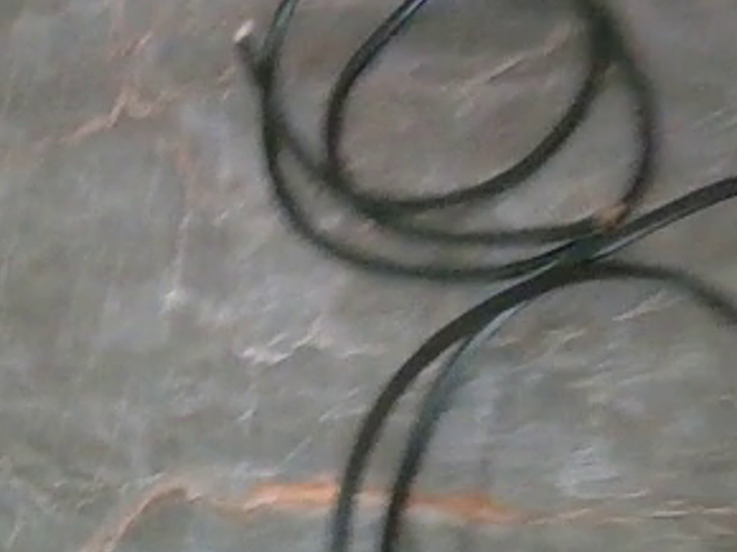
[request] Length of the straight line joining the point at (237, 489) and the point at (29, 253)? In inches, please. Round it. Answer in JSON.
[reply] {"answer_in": 3}
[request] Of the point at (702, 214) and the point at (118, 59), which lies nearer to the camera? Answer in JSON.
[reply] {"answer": "point at (702, 214)"}
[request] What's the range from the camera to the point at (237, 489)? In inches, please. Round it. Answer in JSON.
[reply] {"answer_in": 8}
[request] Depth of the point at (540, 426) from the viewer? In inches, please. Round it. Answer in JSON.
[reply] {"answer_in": 7}
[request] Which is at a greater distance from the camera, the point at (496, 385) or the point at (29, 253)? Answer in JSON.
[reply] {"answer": "point at (29, 253)"}
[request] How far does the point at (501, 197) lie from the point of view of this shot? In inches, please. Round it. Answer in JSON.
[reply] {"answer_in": 8}
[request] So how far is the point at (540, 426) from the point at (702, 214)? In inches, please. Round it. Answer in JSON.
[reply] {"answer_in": 2}
